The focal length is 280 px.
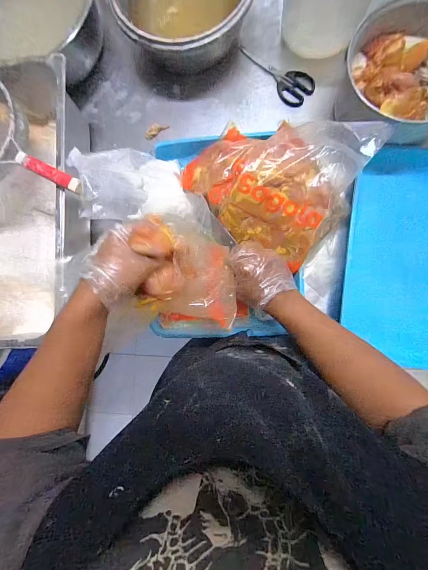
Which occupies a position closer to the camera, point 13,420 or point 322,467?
point 322,467

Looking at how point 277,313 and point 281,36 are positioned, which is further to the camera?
point 281,36

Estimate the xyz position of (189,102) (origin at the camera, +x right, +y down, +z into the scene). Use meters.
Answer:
(-0.057, -0.421, 0.650)

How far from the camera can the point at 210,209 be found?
1.803 feet

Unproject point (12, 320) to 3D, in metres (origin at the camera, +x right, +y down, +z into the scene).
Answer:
(-0.403, 0.071, 0.562)

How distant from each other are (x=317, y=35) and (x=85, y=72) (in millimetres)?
514

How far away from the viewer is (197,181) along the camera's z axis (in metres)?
0.564

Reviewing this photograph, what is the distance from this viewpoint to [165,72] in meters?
0.645

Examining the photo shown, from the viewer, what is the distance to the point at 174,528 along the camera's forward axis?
16.8 cm

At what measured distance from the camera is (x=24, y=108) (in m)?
0.605

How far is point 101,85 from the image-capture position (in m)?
0.654

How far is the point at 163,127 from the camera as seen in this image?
636 mm

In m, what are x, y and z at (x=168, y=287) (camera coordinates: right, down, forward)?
(-0.065, 0.004, 0.397)

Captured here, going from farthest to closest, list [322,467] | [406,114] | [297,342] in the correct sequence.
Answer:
1. [406,114]
2. [297,342]
3. [322,467]

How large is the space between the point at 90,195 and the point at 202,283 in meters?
0.242

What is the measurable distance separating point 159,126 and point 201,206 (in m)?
0.239

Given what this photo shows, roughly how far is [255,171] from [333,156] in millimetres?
129

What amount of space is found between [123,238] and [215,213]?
0.230 m

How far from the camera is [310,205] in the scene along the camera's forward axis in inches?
19.80

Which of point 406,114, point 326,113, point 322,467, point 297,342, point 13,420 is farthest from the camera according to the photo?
point 326,113

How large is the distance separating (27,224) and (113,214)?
0.898 ft

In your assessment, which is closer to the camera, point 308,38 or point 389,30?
point 389,30

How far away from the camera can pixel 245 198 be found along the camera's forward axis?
1.628 feet
